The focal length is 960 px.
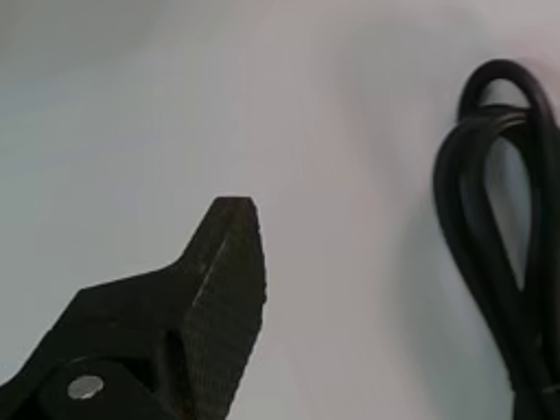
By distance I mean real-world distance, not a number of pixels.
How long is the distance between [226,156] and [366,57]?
7.2 cm

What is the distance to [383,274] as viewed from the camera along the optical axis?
1.106ft

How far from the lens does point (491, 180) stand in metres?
0.304

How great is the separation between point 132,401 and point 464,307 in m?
0.227

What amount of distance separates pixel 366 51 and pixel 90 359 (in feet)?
0.712

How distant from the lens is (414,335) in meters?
0.337

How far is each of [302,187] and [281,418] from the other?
0.095 m

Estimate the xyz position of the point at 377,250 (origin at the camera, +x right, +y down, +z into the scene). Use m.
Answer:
(0.035, 0.014, 0.336)

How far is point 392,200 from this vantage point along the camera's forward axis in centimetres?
32.7

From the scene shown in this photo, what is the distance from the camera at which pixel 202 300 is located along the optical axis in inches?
5.27

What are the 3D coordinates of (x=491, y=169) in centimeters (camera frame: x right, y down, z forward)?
(6.8, -1.3, 30.3)

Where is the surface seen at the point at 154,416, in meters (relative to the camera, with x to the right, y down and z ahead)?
(-0.012, 0.022, 0.107)

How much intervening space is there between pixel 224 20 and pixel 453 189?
11.2 cm

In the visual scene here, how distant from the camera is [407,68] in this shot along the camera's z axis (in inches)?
12.27

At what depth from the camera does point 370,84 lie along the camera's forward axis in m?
0.321

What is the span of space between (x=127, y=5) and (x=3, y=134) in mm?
90

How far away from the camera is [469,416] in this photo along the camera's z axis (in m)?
0.333

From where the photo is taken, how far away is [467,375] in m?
0.329
